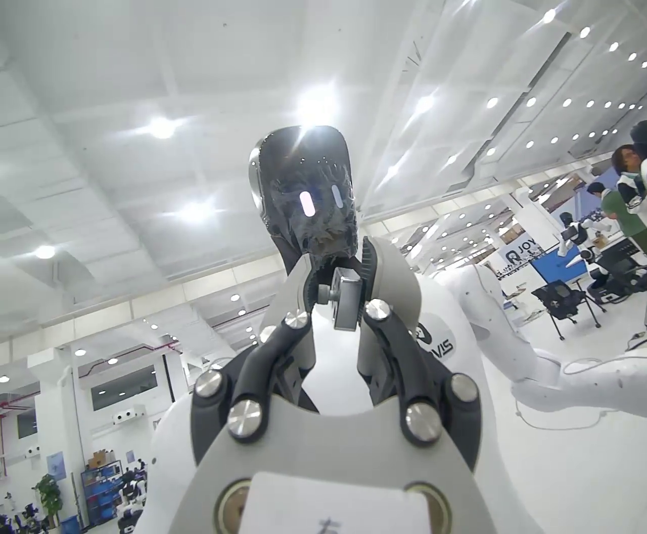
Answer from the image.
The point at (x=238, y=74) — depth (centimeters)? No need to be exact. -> Maybe 293 centimeters.
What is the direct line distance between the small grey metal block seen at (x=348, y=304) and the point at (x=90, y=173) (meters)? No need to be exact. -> Looks like 4.55 meters.
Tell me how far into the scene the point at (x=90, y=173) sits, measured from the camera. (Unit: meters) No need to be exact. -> Maybe 3.04 meters.
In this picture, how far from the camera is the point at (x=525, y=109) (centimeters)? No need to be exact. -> Looks like 519 centimeters.
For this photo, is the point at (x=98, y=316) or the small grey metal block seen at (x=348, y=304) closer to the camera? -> The small grey metal block seen at (x=348, y=304) is closer.
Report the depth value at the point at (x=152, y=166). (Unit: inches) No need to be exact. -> Maybe 131 inches.
